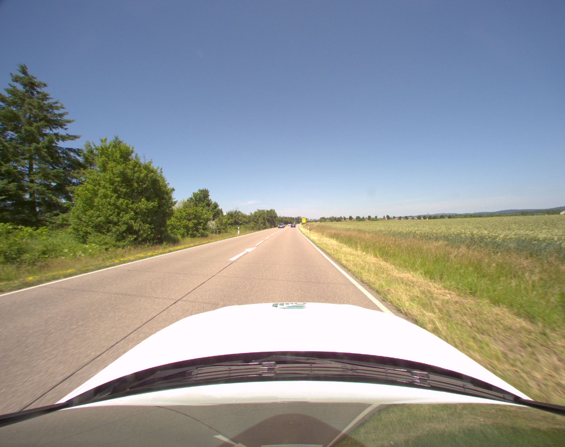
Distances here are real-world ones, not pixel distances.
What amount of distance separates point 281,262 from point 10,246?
1141 cm

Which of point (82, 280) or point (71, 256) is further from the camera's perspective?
point (71, 256)

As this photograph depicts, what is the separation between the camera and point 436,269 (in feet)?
19.9

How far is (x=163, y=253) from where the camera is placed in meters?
11.1

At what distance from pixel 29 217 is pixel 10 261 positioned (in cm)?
1019

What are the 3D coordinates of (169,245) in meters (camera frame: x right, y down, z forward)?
(-8.57, 1.67, 15.50)

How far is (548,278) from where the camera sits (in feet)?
15.1

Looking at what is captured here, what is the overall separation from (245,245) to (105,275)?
8680 millimetres

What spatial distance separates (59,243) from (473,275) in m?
17.9

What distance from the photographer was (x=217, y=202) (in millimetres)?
41849

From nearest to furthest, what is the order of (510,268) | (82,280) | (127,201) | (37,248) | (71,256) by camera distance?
1. (510,268)
2. (82,280)
3. (37,248)
4. (71,256)
5. (127,201)

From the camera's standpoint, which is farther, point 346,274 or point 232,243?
point 232,243

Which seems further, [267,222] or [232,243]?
[267,222]

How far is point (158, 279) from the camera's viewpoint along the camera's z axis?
5.85 m

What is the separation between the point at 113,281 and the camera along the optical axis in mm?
5754

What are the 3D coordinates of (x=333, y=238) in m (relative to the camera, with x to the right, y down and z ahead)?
(4.54, 1.55, 20.38)

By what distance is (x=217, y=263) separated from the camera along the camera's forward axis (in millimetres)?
8241

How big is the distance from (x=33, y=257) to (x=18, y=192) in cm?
1125

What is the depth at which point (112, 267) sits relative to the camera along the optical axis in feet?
25.2

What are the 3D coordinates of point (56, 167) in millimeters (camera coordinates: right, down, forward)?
(-21605, -5104, 19859)

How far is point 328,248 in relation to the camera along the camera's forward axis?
11.8 meters

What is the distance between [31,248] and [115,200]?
4.85m

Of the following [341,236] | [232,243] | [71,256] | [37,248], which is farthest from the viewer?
[341,236]
